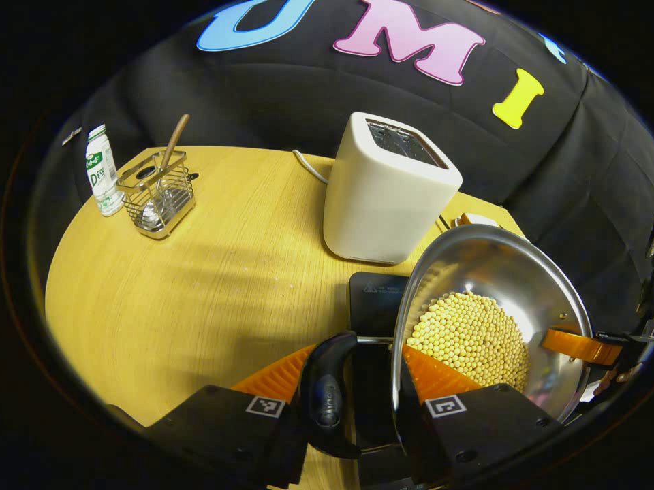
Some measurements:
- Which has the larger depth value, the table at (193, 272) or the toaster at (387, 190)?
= table
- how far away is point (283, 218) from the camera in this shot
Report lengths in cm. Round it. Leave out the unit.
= 34
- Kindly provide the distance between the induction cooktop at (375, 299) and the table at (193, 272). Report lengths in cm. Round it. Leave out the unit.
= 22
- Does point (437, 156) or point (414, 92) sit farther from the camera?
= point (414, 92)
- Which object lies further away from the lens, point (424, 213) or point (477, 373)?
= point (424, 213)
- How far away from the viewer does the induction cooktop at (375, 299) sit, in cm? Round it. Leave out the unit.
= 21
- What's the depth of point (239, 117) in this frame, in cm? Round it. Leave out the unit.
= 47
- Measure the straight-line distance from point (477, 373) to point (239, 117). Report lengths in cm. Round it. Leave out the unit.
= 74
